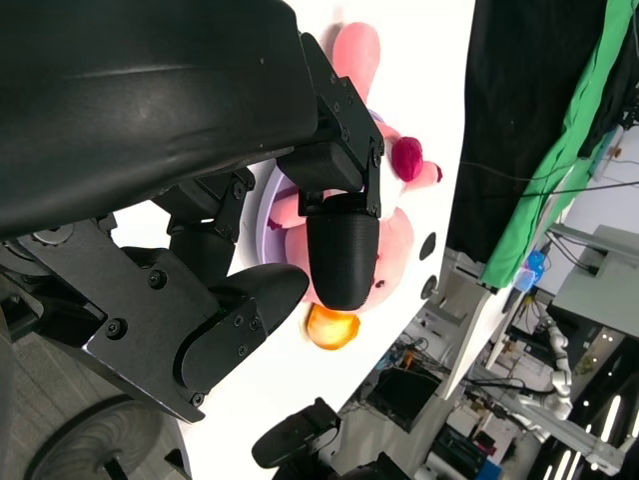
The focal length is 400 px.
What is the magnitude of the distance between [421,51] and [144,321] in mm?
461

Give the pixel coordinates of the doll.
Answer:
(399,214)

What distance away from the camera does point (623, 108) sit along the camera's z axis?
44.15 inches

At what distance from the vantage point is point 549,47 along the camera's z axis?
742 millimetres

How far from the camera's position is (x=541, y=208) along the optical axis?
0.958 m

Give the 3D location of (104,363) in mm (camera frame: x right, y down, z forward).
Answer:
(-42, 24, 75)

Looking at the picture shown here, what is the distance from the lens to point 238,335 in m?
0.101

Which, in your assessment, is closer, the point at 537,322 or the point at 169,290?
the point at 169,290

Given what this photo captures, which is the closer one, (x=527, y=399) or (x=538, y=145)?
(x=538, y=145)

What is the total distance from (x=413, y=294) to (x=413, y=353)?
6.504ft

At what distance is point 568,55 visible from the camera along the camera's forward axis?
0.735 meters

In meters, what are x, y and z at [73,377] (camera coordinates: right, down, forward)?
(-0.697, 0.381, 1.086)

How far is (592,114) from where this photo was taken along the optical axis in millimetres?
906

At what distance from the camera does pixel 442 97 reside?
53.9 cm

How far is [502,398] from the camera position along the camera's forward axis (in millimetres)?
2338

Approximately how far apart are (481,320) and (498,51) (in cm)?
80.8

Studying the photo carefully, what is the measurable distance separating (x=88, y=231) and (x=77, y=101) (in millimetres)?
26

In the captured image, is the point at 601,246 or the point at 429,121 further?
the point at 601,246
